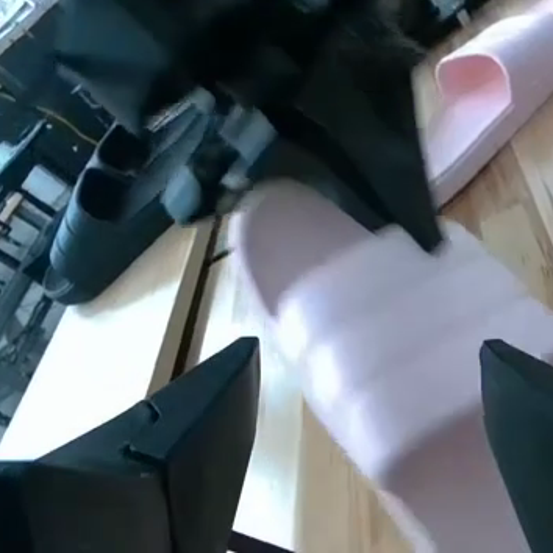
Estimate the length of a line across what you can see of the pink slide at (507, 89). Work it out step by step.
Actual size ≈ 8.4 cm
Edge pixels: (463, 47), (533, 113)
Apparent size = √((533 - 463)² + (113 - 47)²) = 96 px
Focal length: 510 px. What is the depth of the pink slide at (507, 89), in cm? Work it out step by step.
Depth = focal length · actual size / apparent size = 510 · 8.4 / 96 = 44.6 cm
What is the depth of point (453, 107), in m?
0.47
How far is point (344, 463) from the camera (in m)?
0.36
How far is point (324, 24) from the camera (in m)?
0.18
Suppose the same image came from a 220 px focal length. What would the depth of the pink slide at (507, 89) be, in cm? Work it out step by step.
Depth = focal length · actual size / apparent size = 220 · 8.4 / 96 = 19.2 cm
